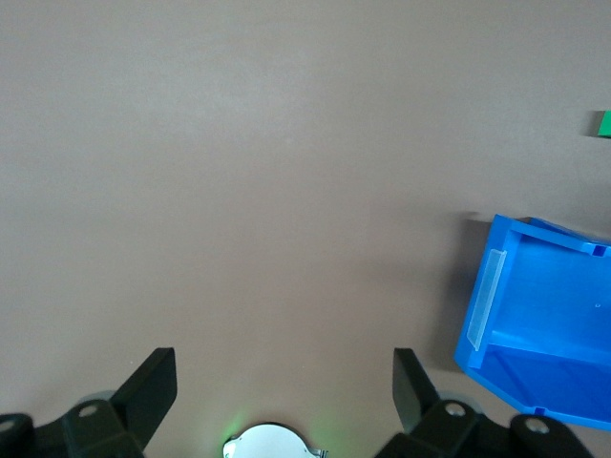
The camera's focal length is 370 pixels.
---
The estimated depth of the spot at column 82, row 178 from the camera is 62.3 centimetres.
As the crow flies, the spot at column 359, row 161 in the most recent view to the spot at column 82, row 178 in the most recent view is 46.5 centimetres.
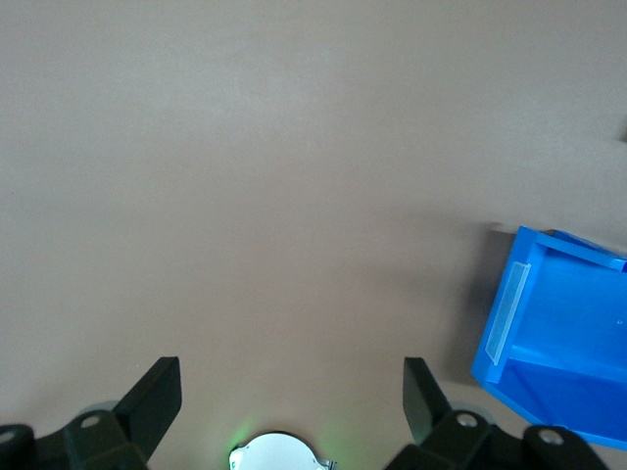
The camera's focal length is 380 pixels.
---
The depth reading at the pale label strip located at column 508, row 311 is 53.5 centimetres.
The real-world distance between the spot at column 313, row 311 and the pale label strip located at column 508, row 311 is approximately 29.4 centimetres.
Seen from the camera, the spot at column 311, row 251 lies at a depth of 60.9 centimetres.
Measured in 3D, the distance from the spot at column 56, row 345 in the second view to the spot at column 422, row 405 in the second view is 79.0 centimetres.
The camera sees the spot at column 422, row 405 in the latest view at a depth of 12.3 centimetres.
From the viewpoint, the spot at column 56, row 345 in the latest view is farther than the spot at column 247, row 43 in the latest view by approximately 15.5 centimetres.
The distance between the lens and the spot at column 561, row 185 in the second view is 54.7 centimetres.
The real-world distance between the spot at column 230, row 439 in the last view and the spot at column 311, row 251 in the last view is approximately 40.2 centimetres.
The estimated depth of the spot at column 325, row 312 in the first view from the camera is 63.3 centimetres.
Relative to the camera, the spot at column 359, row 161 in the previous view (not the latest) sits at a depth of 57.1 centimetres.
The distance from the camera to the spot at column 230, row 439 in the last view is 71.0 centimetres.
